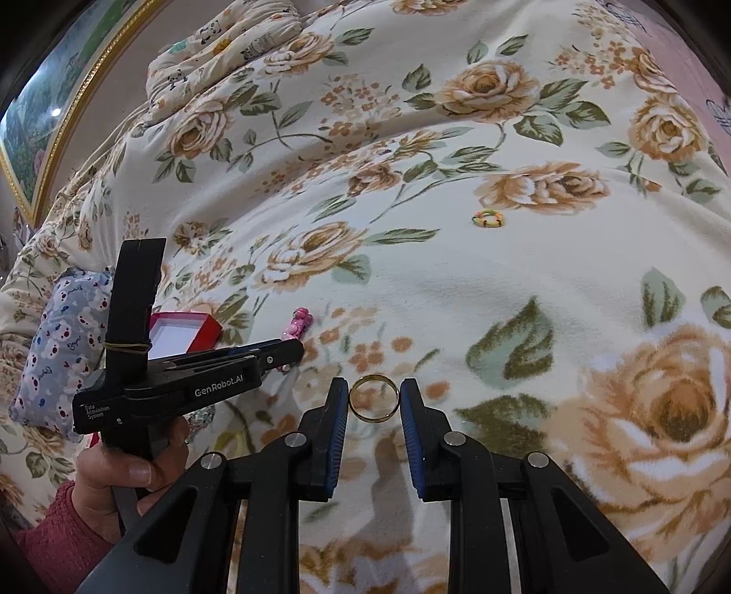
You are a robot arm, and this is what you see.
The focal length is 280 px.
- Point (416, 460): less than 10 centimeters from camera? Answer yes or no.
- Yes.
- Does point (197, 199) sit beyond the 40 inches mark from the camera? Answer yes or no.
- No.
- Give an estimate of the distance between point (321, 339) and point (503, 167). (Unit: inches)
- ~12 inches.
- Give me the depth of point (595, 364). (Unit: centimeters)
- ~12 centimeters.
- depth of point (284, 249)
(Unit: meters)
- ~0.36 meters.
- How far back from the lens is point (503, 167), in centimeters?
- ~29 centimeters.
